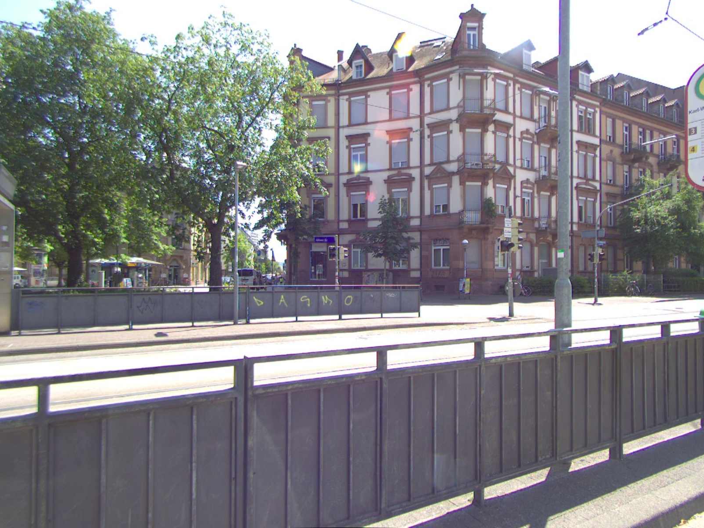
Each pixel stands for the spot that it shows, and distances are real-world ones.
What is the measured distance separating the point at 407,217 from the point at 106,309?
81.3 ft

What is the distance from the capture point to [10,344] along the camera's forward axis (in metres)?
7.74

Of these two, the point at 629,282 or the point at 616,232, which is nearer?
the point at 629,282

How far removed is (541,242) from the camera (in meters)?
34.1

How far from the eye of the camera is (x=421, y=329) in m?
11.2

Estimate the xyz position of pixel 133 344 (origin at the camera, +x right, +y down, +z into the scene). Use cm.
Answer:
(-435, 154, 856)

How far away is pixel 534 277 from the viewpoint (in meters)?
30.1

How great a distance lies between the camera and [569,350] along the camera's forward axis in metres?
8.16

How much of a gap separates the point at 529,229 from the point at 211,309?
27846 mm

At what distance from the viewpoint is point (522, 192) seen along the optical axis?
32847 millimetres

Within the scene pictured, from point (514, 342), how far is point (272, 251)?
893 inches

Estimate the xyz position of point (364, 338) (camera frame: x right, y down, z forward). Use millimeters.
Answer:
(278, 1596, 9672)

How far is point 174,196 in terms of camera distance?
19078 mm

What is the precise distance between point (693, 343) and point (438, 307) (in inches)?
547

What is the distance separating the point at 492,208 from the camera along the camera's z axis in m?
29.3

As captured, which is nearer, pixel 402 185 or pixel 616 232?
pixel 402 185

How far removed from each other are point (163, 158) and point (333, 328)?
12.1 m

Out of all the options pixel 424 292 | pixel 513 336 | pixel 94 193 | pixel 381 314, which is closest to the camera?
pixel 513 336

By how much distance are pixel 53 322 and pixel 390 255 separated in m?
20.8

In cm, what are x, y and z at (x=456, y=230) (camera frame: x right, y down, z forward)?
(727, -220, 3016)

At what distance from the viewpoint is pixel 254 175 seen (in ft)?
55.2

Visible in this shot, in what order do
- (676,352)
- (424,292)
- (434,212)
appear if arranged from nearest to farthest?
(676,352) → (424,292) → (434,212)

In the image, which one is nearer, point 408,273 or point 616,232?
point 408,273
